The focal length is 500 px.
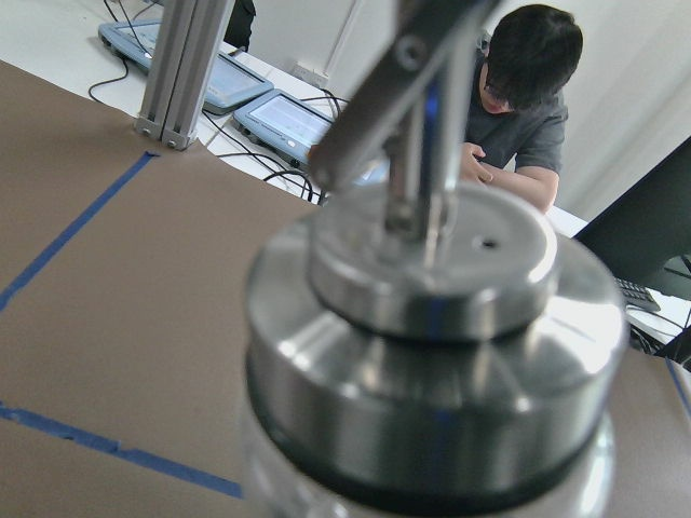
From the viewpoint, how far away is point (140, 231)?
1.640 feet

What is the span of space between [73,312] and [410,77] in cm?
38.0

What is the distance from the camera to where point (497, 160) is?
1.35 meters

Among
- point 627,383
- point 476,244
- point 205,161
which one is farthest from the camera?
point 627,383

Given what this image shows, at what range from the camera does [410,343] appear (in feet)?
0.43

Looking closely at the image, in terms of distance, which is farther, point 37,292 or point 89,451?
point 37,292

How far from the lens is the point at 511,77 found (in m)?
1.14

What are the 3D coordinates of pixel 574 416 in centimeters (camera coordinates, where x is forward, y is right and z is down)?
(13.1, 6.0, 4.2)

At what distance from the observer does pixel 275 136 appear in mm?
920

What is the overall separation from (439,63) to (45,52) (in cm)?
96.0

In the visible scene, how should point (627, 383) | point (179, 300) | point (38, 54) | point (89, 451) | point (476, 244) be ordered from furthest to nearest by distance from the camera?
1. point (38, 54)
2. point (627, 383)
3. point (179, 300)
4. point (89, 451)
5. point (476, 244)

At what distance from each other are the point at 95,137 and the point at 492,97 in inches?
37.63

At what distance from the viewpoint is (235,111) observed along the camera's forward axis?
932 mm

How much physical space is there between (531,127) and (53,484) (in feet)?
4.16

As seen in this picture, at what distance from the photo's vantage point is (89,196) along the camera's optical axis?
0.50 meters

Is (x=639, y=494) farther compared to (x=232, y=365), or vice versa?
(x=639, y=494)

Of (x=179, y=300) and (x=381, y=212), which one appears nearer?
(x=381, y=212)

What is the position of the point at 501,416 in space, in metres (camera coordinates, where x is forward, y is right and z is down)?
(0.121, 0.038, 0.039)

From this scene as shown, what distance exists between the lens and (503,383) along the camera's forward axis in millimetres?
125

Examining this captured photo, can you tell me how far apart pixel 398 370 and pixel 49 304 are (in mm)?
370

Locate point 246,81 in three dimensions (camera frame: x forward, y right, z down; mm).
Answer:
(1049, -210, -370)

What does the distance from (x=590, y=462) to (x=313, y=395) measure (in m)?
0.09

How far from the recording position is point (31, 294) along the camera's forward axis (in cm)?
39.8
